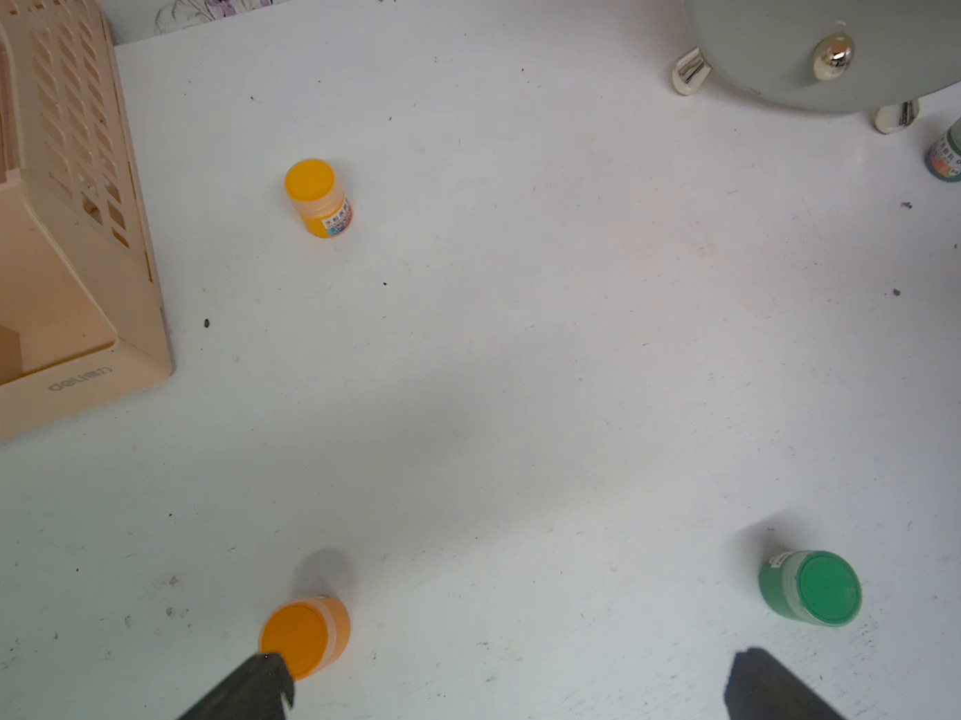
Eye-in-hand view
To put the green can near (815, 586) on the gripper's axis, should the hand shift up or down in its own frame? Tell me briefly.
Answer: Shift down.
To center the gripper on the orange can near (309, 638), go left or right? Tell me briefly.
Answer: Pretty sure it's left.
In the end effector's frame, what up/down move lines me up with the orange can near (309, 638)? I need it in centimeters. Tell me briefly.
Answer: It's 9.9 cm down.
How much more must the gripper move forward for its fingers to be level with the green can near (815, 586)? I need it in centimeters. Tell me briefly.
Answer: 10.4 cm along the approach axis.
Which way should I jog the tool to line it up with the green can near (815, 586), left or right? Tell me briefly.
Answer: Right!
